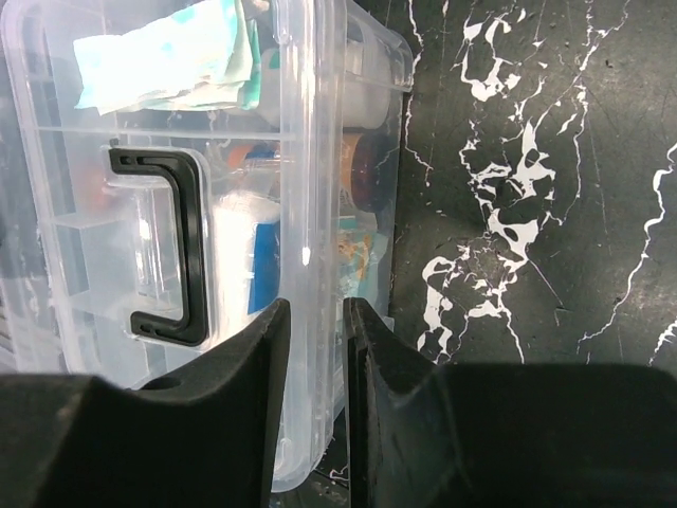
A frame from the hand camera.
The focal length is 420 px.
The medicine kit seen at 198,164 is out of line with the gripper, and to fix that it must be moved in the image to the right.
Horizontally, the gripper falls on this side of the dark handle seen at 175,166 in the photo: right
